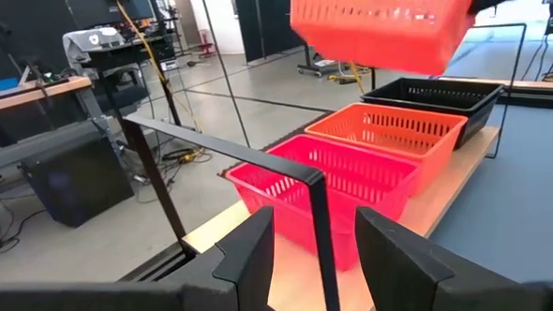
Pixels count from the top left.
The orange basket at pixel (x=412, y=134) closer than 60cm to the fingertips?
Yes
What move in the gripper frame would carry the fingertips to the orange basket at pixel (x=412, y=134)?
Right 15.9cm, down 3.8cm and forward 30.8cm
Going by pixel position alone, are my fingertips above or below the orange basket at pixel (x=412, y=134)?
Below
